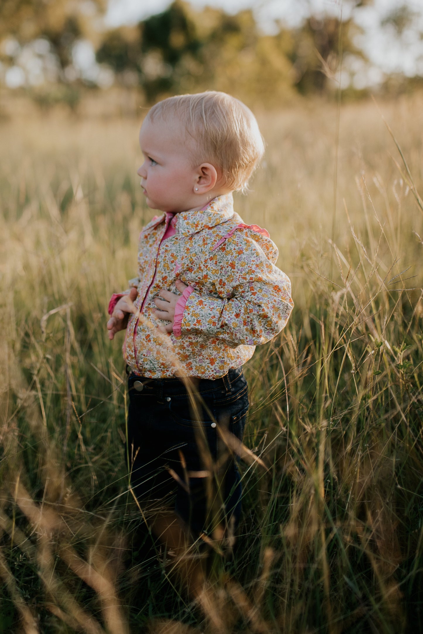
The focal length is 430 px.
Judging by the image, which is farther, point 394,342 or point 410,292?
point 410,292

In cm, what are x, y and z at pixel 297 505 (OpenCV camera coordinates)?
(22, 48, 110)

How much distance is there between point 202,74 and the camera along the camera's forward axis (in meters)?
19.9

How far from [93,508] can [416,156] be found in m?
2.51

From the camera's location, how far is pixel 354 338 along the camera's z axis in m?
1.65

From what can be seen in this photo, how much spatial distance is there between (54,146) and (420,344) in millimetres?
8119

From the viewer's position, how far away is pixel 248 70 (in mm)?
16641

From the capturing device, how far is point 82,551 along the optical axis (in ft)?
4.46

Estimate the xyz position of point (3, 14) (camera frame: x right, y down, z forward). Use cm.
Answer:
(-903, -1312, 1873)

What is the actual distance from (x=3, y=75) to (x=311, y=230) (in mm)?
22817

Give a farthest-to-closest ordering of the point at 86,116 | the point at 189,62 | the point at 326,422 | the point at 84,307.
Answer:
the point at 189,62 > the point at 86,116 > the point at 84,307 > the point at 326,422

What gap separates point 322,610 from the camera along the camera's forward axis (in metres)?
1.07

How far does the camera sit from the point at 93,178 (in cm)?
564

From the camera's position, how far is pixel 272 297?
44.7 inches

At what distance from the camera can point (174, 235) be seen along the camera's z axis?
1331 millimetres

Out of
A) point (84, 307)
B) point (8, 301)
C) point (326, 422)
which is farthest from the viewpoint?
point (84, 307)

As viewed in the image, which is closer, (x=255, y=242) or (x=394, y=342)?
(x=255, y=242)

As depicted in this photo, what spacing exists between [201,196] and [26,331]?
4.09 ft

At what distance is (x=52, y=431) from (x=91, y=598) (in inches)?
26.6

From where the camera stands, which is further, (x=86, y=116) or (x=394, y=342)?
(x=86, y=116)

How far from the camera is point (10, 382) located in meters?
1.72

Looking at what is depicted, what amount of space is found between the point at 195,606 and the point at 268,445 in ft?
1.57

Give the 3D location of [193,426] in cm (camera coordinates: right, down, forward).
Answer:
(-5, 33, 129)
